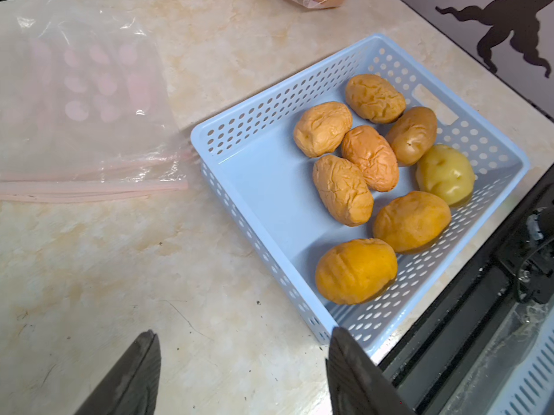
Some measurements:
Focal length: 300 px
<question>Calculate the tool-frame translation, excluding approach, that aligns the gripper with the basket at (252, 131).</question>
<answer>0.7 inches right, 1.4 inches down.</answer>
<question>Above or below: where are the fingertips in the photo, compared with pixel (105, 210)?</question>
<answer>Below.</answer>
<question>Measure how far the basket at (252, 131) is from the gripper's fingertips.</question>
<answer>Roughly 12.5 inches.</answer>
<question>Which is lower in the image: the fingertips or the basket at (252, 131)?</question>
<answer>The fingertips.</answer>
